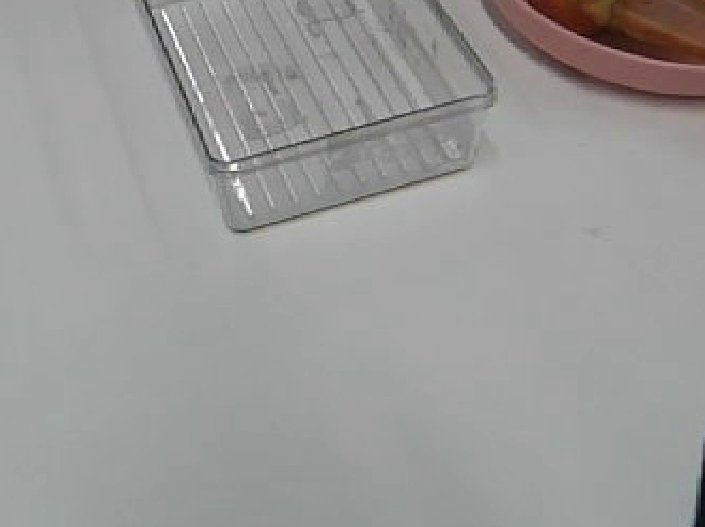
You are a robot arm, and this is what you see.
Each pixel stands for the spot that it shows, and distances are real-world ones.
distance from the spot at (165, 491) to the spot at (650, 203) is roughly 9.9 inches
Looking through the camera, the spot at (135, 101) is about 20.6 inches away.
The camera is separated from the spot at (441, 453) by 15.8 inches.
